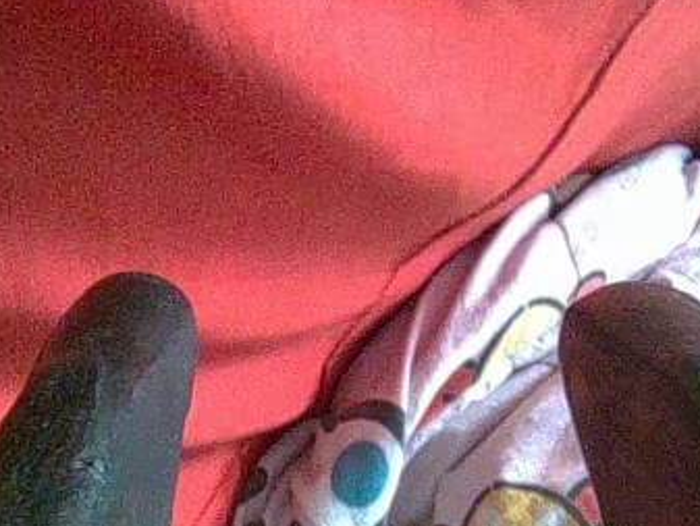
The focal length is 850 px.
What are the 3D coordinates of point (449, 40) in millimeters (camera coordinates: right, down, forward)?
(16, -37, 140)

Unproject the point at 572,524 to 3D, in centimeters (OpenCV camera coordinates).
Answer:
(9.5, 11.2, 36.1)

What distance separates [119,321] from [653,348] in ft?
0.18

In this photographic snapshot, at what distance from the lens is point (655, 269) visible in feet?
1.44

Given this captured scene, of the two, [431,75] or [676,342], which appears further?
[431,75]

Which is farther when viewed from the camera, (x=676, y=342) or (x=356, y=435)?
(x=356, y=435)

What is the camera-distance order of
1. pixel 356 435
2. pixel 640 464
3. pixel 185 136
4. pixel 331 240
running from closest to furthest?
1. pixel 640 464
2. pixel 185 136
3. pixel 331 240
4. pixel 356 435

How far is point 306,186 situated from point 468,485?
26.2 centimetres

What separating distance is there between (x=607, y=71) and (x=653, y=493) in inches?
5.62

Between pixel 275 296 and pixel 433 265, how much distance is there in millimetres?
204

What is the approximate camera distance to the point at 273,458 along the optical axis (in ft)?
1.29

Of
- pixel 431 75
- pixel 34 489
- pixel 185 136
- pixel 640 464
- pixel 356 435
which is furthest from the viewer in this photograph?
pixel 356 435

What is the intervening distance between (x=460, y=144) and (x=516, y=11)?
3.6 centimetres

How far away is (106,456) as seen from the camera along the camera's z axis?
0.07 meters

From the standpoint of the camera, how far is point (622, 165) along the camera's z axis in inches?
19.37

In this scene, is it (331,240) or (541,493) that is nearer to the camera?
(331,240)

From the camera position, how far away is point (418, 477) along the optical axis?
388 mm

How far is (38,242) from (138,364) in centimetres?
4.9

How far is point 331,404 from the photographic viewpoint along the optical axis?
387 millimetres

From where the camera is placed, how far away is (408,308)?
40.6 centimetres

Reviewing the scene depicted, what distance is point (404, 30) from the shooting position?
0.420 feet

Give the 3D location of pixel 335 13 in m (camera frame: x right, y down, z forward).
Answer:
(-0.002, -0.033, 0.113)

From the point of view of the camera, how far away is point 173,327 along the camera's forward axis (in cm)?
9.4
